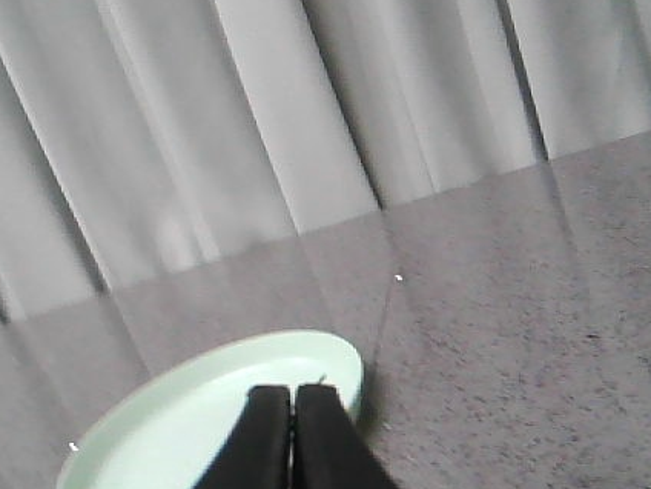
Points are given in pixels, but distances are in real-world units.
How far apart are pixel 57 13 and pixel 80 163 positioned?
15.7cm

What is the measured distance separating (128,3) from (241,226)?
0.834 feet

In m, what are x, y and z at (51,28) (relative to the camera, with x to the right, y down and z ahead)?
(-0.286, -0.226, 0.787)

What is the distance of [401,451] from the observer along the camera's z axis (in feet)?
1.226

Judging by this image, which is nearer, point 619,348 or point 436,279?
point 619,348

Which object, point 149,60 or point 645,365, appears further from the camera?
point 149,60

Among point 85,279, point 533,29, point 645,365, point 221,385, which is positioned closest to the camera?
point 645,365

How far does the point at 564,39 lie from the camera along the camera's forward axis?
0.743 meters

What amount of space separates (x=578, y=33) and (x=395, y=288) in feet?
1.128

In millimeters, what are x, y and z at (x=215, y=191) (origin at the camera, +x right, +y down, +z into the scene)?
(-115, -56, 794)

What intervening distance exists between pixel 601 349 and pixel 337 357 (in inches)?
5.89

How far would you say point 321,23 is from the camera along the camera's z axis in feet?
2.551

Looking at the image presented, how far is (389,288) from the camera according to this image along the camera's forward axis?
57.6cm

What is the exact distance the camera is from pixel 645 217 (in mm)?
535

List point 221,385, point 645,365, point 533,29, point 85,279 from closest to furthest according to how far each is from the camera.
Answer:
1. point 645,365
2. point 221,385
3. point 533,29
4. point 85,279

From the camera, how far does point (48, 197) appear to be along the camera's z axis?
2.710ft

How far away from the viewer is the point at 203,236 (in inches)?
31.51

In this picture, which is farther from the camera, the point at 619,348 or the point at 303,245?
the point at 303,245

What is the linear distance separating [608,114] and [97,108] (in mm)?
526

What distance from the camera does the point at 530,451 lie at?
1.113ft

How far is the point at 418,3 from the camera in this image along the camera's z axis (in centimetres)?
74.7

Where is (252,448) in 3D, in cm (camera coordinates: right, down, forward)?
(-0.9, 2.5, 9.3)

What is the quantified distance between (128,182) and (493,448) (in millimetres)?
564
